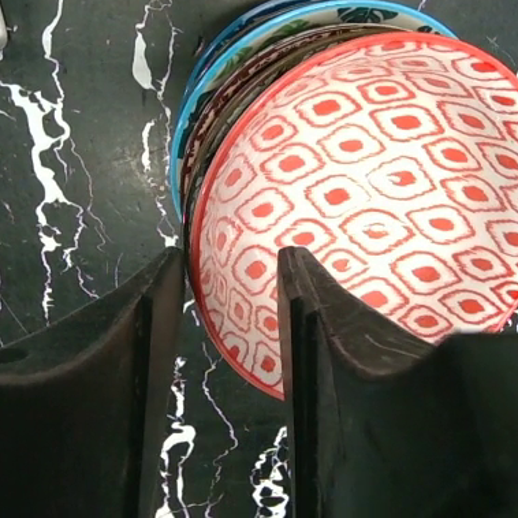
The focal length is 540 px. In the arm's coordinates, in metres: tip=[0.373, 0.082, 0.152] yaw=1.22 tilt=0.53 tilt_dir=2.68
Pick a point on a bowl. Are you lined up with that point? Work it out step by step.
Bowl: pixel (394, 156)
Spot straight below the gripper: (227, 217)
Error right in the picture ≈ 0.061 m
Error up in the picture ≈ 0.014 m
Picture right, in the arm's axes = (cos(yaw), sin(yaw)) = (cos(1.22), sin(1.22)) = (0.344, 0.939)
Picture up, in the arm's axes = (-sin(yaw), cos(yaw)) = (-0.939, 0.344)
Move = error right × picture right + error up × picture up = 0.061 × (0.344, 0.939) + 0.014 × (-0.939, 0.344) = (0.008, 0.062) m
New position = tip + move = (0.373, 0.082) + (0.008, 0.062) = (0.381, 0.144) m
Distance to move = √(0.008² + 0.062²) = 0.063 m
Lined up (within 0.02 m)? 0.063 ≥ 0.02, so no
